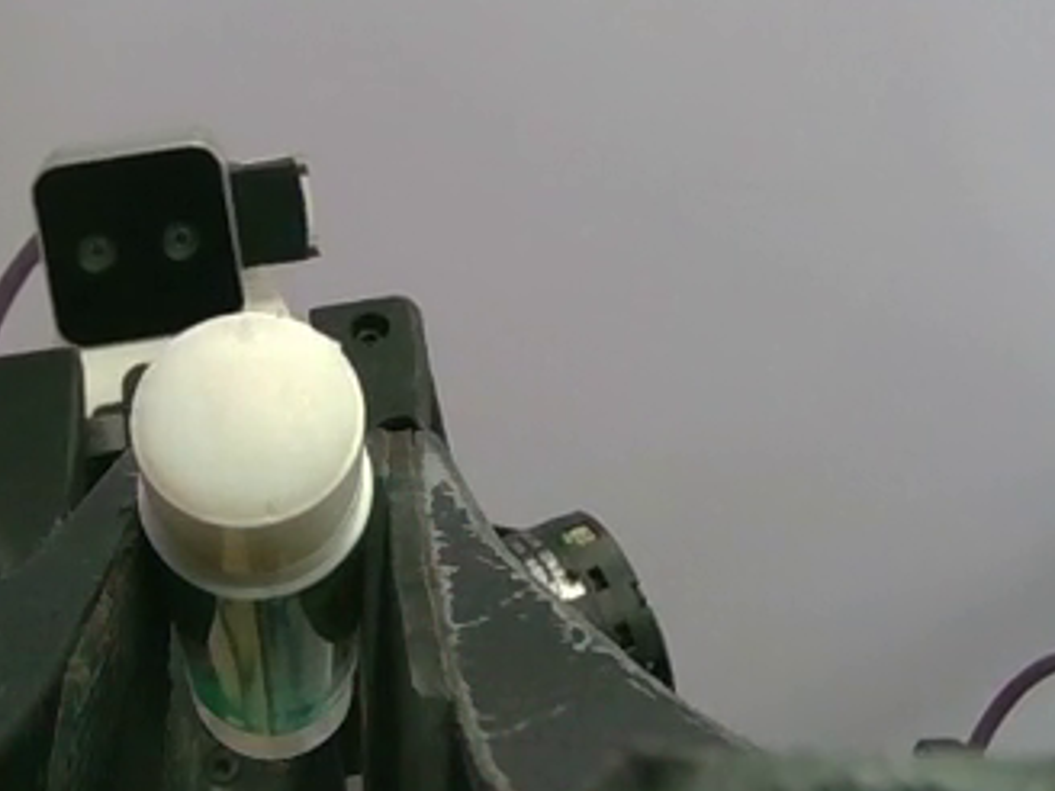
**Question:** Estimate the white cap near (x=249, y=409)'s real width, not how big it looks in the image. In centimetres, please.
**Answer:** 1.7

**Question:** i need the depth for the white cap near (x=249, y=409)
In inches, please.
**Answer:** 4.2

